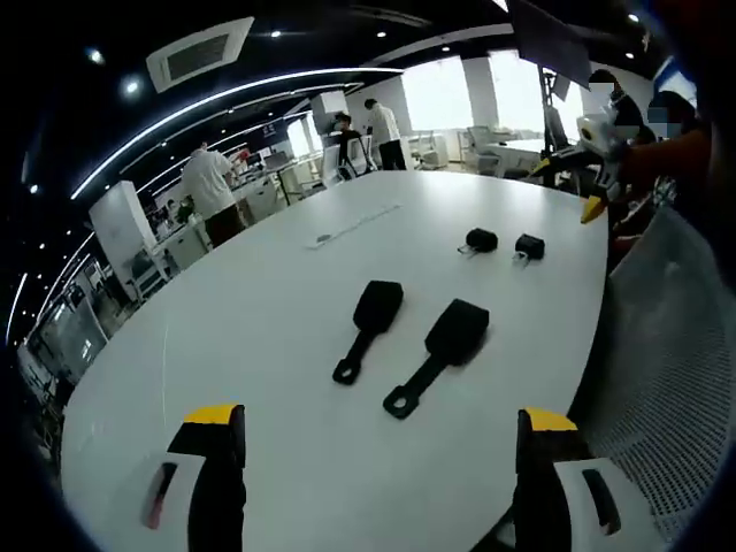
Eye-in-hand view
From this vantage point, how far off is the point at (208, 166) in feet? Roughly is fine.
Roughly 5 feet.
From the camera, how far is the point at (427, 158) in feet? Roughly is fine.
Roughly 12 feet.
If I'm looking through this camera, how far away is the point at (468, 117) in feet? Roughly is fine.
Roughly 10 feet.
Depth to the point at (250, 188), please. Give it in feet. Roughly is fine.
Roughly 8 feet.
